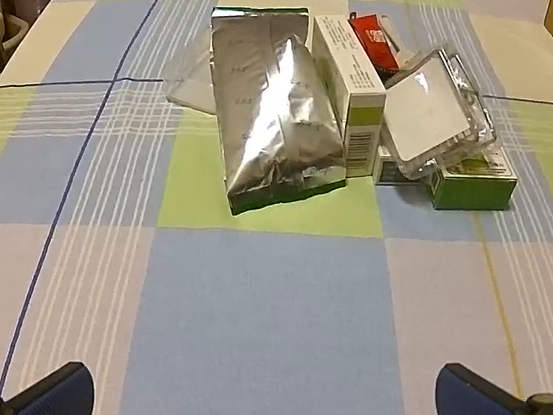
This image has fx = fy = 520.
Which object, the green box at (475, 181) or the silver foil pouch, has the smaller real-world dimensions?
The green box.
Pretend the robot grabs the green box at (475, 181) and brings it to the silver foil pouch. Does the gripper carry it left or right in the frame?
Left.
